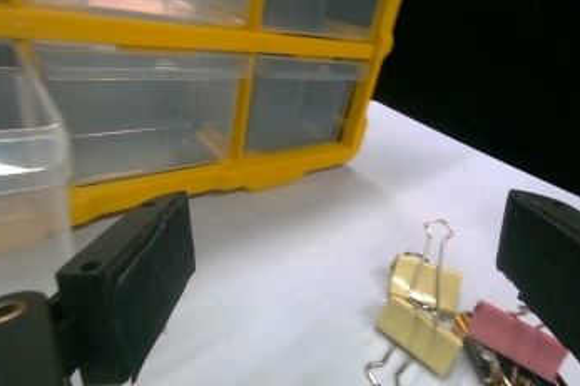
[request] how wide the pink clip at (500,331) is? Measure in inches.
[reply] Best guess: 0.8 inches.
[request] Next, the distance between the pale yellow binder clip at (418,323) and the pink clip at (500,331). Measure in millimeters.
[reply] ~40 millimeters
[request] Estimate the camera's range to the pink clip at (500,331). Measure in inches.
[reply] About 7.1 inches from the camera.
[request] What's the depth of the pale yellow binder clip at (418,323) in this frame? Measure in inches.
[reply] About 7.3 inches.
